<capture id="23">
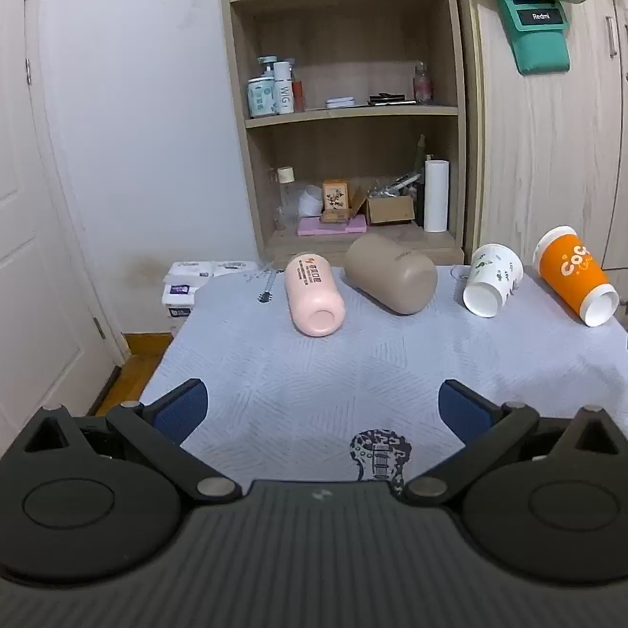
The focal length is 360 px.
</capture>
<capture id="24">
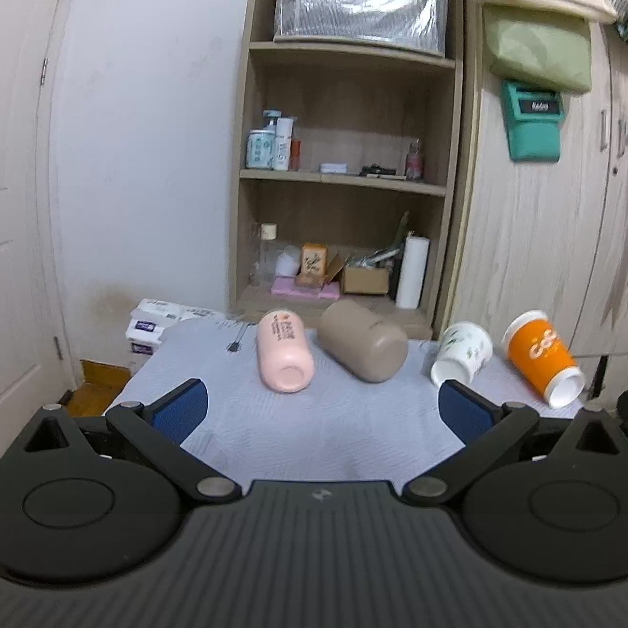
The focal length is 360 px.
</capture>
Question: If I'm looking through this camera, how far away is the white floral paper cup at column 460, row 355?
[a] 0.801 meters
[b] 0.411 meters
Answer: [b]

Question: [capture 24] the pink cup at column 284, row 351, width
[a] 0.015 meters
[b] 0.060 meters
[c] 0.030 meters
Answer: [b]

